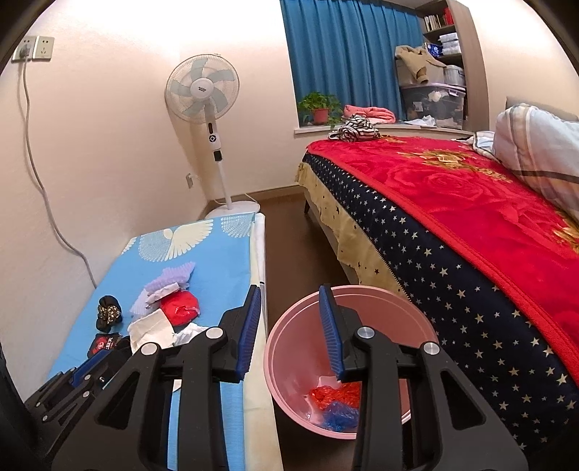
the bin at pixel (x=290, y=348) z distance from camera ... 33 cm
the fan at pixel (x=203, y=91) depth ... 95 cm
the point at (x=270, y=353) farther than the point at (x=248, y=353) by ... 20 cm
direct distance the fan at pixel (x=203, y=91)–the bin at pixel (x=290, y=348) ... 125 cm
spatial distance the point at (x=163, y=309) to the point at (x=110, y=326) ... 16 cm
closer one (the point at (x=163, y=309), the point at (x=284, y=233)) ... the point at (x=163, y=309)
distance the point at (x=270, y=353) to the point at (x=455, y=167) ... 63 cm
measured depth of the point at (x=455, y=167) ... 47 cm
